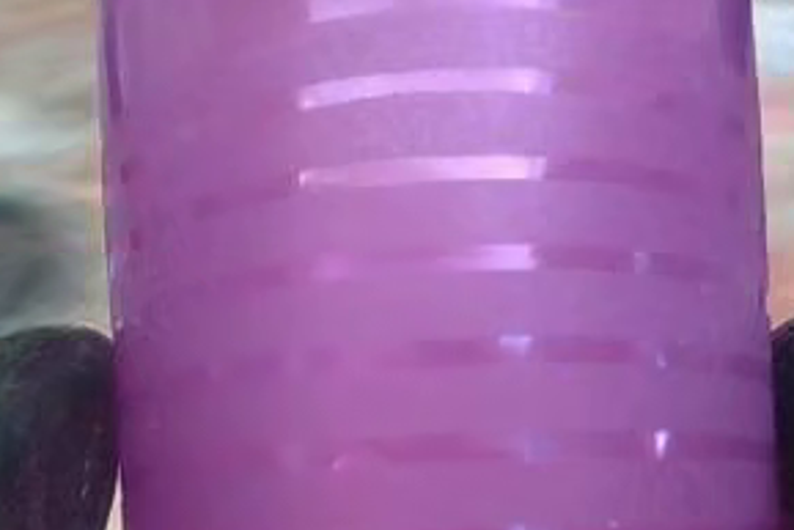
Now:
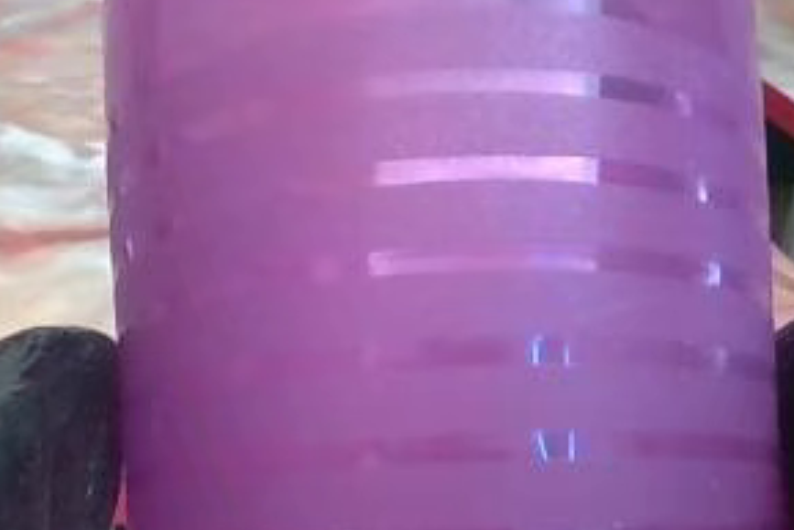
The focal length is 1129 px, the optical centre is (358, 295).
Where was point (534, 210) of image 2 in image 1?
moved
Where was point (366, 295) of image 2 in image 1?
moved
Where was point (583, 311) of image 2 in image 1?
moved
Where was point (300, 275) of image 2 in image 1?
moved
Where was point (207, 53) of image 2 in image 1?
moved
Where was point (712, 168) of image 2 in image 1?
moved
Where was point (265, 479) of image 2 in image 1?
moved
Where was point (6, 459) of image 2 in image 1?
on the gripper
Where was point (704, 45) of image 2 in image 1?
moved
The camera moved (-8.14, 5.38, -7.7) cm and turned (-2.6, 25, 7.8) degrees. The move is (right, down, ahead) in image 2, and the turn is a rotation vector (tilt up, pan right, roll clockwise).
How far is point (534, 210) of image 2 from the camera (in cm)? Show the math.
Match in image 1: it moved, so can't triangulate
Depth ≈ 8.2 cm
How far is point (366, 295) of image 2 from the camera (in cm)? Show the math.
Match in image 1: it moved, so can't triangulate
Depth ≈ 8.2 cm
